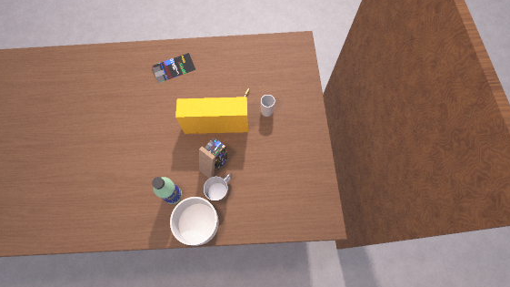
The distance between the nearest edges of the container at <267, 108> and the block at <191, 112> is 4.5cm.
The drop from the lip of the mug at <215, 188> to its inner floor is 5.5cm.
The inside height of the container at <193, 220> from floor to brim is 7.0cm.
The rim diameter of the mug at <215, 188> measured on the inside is 6.8cm.
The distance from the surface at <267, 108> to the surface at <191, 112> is 24.3cm.
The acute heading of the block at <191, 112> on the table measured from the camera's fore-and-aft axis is 88 deg.
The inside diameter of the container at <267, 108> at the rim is 4.2cm.
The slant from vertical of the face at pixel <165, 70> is 81 deg.
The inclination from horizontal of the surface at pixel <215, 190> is 1 deg.
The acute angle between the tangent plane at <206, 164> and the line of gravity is 14 deg.
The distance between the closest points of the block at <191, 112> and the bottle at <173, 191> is 17.9cm.
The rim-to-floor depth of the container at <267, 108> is 6.4cm.
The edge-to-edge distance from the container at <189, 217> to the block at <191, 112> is 22.7cm.
